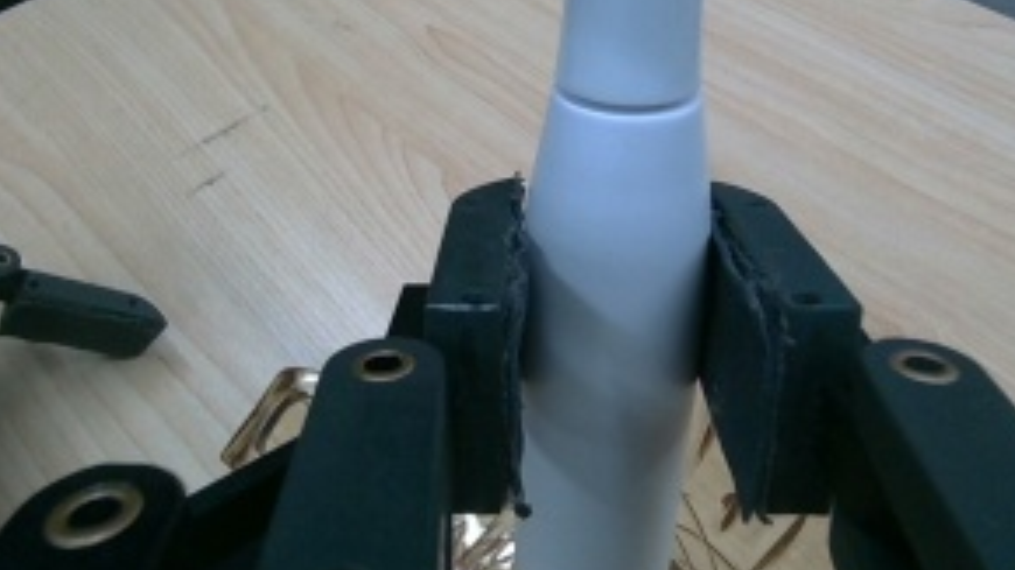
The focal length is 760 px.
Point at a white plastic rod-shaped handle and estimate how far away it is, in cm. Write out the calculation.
Position in the image: (617, 194)
Endpoints: (530, 193), (709, 198)
Span in pixels = √((709 − 530)² + (198 − 193)²) = 179 px
Physical span ≈ 2.1 cm
Distance = focal length × physical span ÷ span in pixels = 760 × 2.1 ÷ 179 = 8.9 cm
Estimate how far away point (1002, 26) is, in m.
0.338
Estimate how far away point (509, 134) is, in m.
0.299
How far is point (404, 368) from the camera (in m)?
0.070
